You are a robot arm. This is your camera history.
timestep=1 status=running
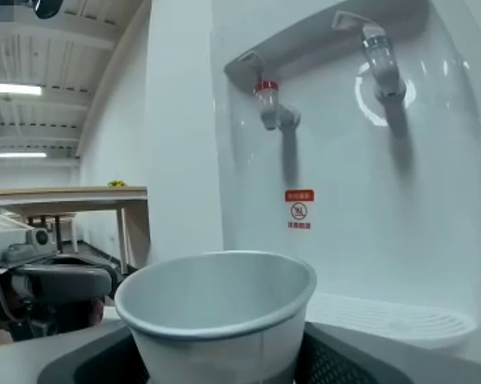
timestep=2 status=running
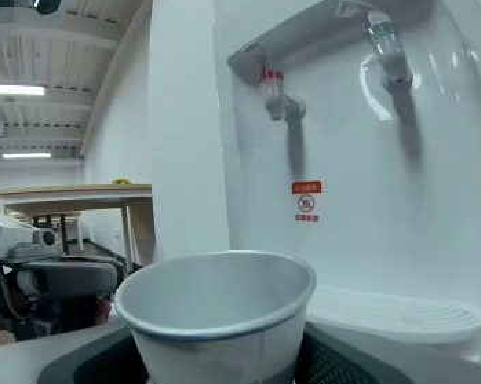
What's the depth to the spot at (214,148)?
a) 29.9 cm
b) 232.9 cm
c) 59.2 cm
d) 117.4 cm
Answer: c)
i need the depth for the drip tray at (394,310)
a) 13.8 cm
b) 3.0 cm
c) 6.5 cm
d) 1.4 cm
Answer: a)
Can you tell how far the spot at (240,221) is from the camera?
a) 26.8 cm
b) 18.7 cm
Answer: a)
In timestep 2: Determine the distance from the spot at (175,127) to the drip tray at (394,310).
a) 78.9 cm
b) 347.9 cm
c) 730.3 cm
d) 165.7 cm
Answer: a)
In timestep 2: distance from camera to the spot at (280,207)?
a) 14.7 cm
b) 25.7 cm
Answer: b)
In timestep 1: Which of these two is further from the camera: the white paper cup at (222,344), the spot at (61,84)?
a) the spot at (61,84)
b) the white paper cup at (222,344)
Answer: a)
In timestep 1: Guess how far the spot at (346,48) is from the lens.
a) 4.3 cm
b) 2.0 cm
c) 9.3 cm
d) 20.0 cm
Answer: d)
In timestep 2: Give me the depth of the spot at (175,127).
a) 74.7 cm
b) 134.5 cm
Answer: a)
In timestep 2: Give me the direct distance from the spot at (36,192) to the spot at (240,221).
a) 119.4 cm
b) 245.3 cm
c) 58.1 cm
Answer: a)
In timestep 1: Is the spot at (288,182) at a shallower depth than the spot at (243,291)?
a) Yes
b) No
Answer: b)
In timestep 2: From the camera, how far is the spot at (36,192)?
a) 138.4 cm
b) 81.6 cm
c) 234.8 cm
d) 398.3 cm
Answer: b)
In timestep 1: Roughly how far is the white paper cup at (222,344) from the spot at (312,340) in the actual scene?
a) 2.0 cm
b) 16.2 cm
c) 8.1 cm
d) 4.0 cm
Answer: d)
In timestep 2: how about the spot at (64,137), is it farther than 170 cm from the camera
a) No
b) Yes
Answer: b)
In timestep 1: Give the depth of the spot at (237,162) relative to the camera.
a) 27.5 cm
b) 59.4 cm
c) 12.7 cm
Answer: a)
